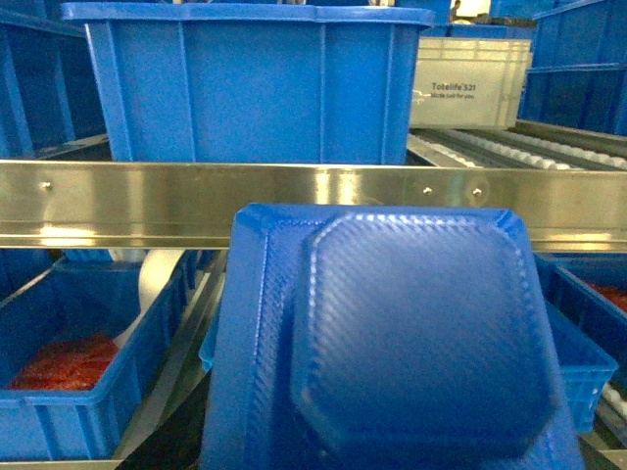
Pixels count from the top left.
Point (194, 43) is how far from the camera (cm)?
I'd say 36.8 cm.
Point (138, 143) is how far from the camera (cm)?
I'd say 40.5 cm.
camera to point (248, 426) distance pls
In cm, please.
That's 6.3 cm.
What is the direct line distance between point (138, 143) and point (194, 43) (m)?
About 0.115 m apart.
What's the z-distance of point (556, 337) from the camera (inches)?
35.1 in.
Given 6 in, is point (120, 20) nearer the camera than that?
nope
